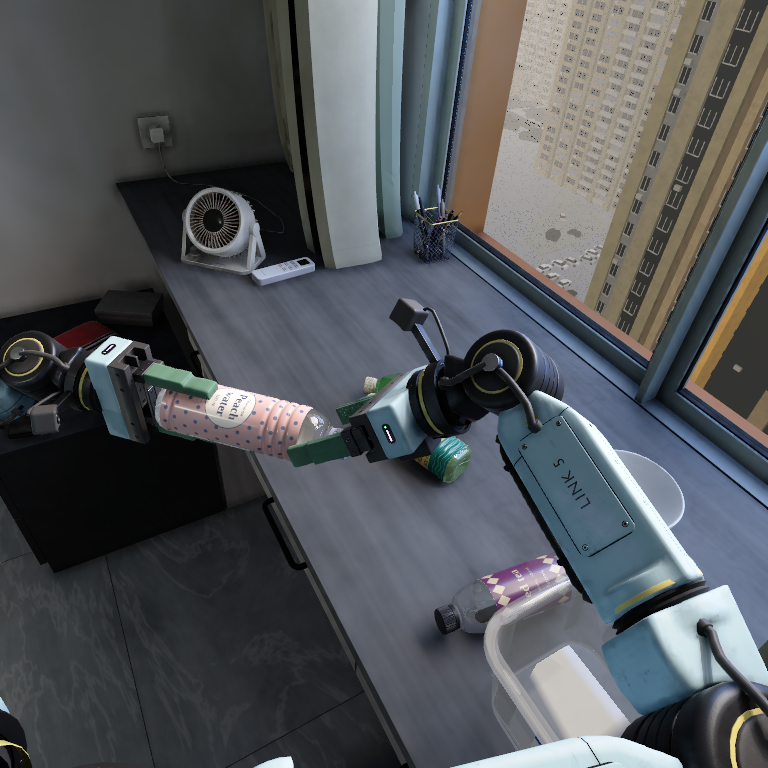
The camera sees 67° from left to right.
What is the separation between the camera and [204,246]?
1316mm

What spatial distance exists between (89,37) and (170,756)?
1742mm

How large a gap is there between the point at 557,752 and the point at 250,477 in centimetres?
163.9

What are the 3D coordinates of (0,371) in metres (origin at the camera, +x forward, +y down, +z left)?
(0.632, -0.014, 0.417)

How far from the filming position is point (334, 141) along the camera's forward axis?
1.18m

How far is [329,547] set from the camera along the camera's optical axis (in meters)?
0.81

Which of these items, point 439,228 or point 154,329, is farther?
point 154,329

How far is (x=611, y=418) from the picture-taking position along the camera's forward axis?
3.459ft

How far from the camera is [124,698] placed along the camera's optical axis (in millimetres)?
1430

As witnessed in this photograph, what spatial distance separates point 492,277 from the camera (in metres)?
1.40

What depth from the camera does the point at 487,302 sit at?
132.3 centimetres

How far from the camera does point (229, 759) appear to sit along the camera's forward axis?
134.7 centimetres

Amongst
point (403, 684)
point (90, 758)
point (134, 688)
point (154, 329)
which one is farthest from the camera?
point (154, 329)

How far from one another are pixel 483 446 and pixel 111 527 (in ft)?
3.97

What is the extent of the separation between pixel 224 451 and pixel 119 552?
1.442 ft

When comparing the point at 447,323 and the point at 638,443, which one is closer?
the point at 638,443

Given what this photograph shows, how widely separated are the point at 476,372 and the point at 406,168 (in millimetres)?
1235

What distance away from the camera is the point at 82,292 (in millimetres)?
1822

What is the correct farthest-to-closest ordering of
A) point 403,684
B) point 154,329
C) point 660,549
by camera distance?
point 154,329, point 403,684, point 660,549

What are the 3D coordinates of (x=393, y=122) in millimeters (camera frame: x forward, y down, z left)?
(1324, -595, -22)

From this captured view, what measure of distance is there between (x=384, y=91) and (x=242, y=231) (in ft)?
1.43

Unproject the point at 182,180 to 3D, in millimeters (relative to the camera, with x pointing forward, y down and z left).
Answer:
(1722, -602, 596)

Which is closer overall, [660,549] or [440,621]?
[660,549]
